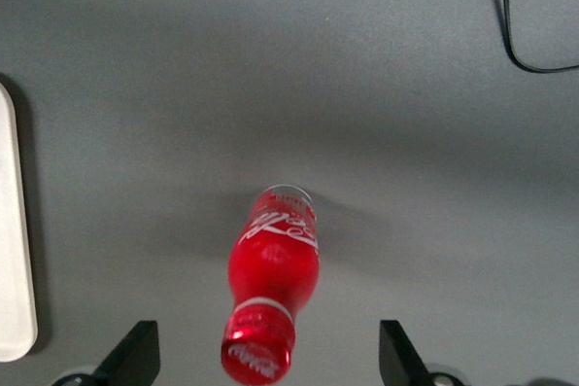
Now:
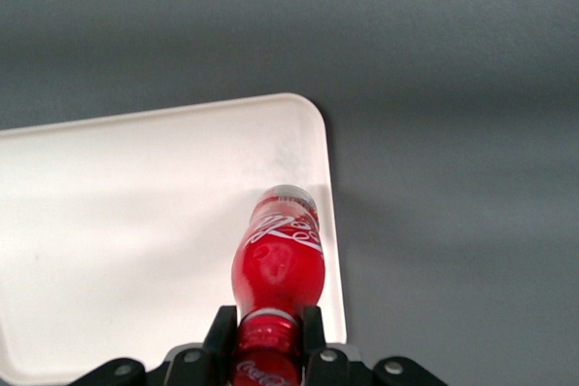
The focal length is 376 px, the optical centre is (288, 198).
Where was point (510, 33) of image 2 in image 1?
[224, 47]
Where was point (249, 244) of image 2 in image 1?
moved
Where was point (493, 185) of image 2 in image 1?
[197, 210]
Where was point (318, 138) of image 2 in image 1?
[8, 123]
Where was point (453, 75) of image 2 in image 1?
[159, 82]
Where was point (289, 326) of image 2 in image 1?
moved
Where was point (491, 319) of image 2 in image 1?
[191, 346]
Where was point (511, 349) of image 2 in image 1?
[211, 379]
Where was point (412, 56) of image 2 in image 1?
[116, 52]
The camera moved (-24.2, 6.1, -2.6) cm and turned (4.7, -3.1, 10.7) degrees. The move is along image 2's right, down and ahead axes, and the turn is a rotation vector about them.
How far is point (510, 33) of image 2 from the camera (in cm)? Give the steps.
In image 1: (224, 47)
Lens distortion: small
Without the rotation = (224, 47) rotated by (-4.7, 3.1, -10.7) degrees = (223, 95)
Disparity in x = 223 - 510 = -287 px
Pixels from centre = 223 - 288 = -65 px
Depth = (focal length · move right - pixels from centre · move ahead) / disparity = (376 · (-24.2) - (-65) · (-2.6)) / (-287) = (-9099.2 - 169) / (-287) = -9268.2 / (-287) = 32.3 cm
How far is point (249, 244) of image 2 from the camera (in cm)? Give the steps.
In image 1: it moved, so can't triangulate
Depth by eye ≈ 19.3 cm
